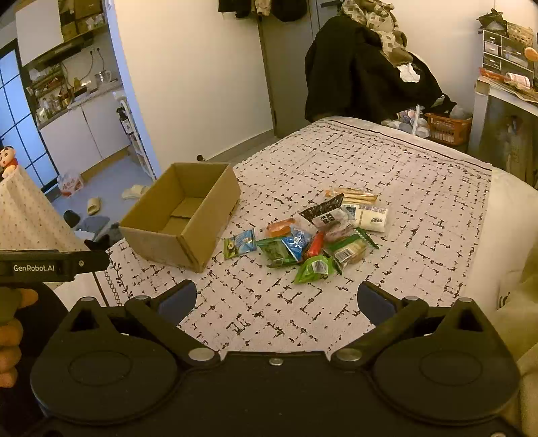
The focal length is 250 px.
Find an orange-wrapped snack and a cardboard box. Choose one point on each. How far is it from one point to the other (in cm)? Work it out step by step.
Orange-wrapped snack: pixel (281, 228), depth: about 43.0 cm
Cardboard box: pixel (178, 222), depth: about 51.5 cm
Difference in the image plane: about 22.0 cm
Depth difference = 51.5 - 43.0 = 8.5 cm
Distance = sqrt(difference in the image plane^2 + depth difference^2) = sqrt(22.0^2 + 8.5^2) = 23.6 cm
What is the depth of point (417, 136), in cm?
69.0
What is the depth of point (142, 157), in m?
1.607
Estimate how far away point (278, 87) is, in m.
1.600
